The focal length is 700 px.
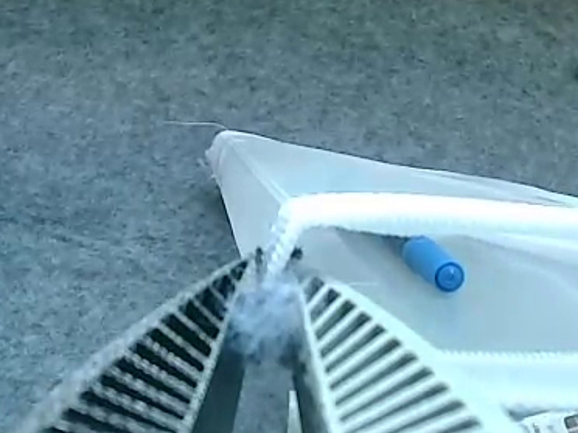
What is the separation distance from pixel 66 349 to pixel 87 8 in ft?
0.60

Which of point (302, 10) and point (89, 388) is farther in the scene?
point (302, 10)

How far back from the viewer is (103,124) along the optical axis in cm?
33.3

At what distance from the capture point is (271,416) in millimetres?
278

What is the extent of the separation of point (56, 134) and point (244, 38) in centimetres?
10.8

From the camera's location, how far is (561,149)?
346 millimetres

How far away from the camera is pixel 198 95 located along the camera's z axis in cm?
34.4

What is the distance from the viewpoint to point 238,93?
346mm

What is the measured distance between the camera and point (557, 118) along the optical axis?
35.4 centimetres

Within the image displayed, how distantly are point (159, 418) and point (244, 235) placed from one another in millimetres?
198

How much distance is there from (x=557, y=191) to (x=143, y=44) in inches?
8.54

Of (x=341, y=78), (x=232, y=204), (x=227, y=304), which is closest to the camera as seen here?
(x=227, y=304)

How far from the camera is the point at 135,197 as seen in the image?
316 mm

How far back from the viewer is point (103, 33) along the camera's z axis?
0.36m

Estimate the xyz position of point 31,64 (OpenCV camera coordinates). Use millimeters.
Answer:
(-128, -76, 346)

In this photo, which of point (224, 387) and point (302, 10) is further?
point (302, 10)

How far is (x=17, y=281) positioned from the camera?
0.30 meters

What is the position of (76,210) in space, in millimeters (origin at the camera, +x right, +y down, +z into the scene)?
(-94, -3, 312)

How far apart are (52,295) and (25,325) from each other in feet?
0.05

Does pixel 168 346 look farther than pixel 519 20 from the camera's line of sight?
No

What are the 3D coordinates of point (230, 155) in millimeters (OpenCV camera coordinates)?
(-26, -27, 314)

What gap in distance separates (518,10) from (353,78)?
0.359 ft

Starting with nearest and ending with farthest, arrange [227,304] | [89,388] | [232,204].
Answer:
[89,388]
[227,304]
[232,204]
